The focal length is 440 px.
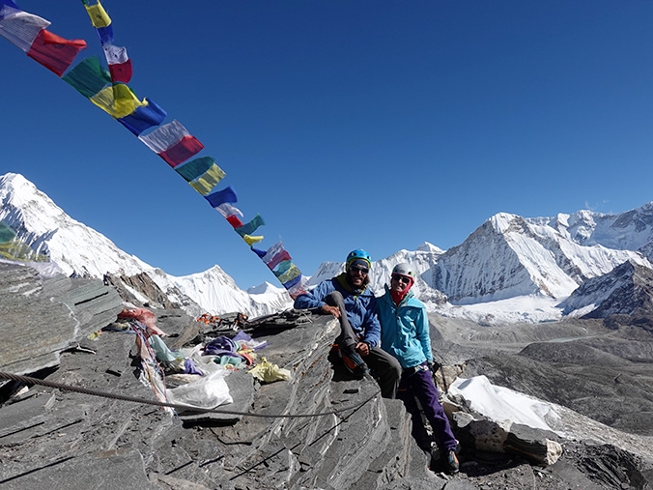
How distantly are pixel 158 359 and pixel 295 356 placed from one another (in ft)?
5.84

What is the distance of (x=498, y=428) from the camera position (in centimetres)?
757

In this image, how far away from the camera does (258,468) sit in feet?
14.7

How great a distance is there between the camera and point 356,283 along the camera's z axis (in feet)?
24.3

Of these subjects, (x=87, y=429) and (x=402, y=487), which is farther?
(x=402, y=487)

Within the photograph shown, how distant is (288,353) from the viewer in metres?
6.45

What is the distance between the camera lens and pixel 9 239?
9.92 metres

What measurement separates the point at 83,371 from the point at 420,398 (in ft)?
14.7

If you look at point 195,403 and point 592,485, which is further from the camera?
point 592,485

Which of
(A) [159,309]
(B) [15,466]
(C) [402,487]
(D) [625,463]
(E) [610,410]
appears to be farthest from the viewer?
(E) [610,410]

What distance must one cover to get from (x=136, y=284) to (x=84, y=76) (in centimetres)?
2214

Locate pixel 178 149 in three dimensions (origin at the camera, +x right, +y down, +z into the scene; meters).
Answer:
(-2.91, -1.89, 8.90)

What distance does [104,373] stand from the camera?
4.92 metres

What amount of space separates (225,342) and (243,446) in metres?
2.38

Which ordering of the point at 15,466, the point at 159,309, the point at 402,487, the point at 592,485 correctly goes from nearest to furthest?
the point at 15,466, the point at 402,487, the point at 592,485, the point at 159,309

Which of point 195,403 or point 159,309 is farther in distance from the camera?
point 159,309

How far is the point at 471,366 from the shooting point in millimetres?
54788

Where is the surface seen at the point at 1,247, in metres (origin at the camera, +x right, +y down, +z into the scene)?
(-6.90, 0.07, 9.88)

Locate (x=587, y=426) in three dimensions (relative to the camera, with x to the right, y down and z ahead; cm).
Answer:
(1415, 985, 2251)

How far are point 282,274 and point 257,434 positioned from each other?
8.37 metres

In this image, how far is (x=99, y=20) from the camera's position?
6.54 meters

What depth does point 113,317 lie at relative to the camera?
6898 mm

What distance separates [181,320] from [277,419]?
5.38 metres
